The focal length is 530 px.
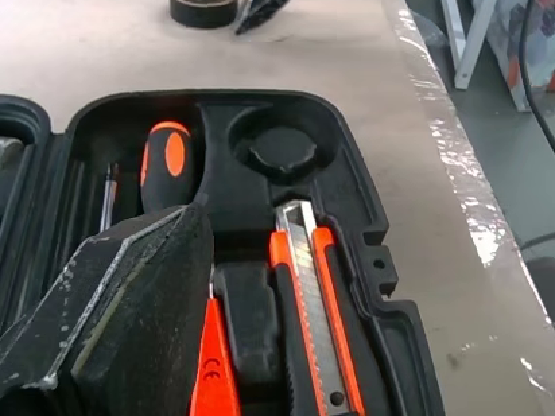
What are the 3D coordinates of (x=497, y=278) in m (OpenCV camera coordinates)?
(0.106, 0.034, 0.247)

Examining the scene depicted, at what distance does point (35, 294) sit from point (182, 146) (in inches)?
3.81

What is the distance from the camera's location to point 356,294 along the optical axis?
0.217 m

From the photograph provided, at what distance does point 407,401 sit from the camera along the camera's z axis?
186 millimetres

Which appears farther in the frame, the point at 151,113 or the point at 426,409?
the point at 151,113

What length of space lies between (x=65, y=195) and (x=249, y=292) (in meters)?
0.091

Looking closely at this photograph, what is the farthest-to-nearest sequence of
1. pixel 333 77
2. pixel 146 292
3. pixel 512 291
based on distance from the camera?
pixel 333 77, pixel 512 291, pixel 146 292

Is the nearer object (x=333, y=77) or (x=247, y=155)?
(x=247, y=155)

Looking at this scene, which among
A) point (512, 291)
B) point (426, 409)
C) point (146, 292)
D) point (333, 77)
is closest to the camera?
point (146, 292)

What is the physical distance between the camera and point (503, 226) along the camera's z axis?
0.269m

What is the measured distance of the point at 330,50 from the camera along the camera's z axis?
36.6 centimetres

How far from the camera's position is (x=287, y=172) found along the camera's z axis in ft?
0.867

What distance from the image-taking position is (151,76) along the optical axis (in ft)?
1.080

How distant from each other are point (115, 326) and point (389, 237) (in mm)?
210

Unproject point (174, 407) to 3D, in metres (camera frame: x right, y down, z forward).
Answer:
(-0.015, 0.029, 0.079)

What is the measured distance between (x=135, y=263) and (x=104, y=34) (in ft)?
1.066

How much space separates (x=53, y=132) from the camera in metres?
0.261

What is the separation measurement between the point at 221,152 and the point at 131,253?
0.644 feet

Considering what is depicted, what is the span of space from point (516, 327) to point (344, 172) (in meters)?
0.108

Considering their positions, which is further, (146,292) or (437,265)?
(437,265)

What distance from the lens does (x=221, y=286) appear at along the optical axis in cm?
21.9

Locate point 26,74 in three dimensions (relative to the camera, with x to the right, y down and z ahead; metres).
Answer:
(-0.144, -0.077, 0.320)

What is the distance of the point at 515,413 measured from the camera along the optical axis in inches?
7.99
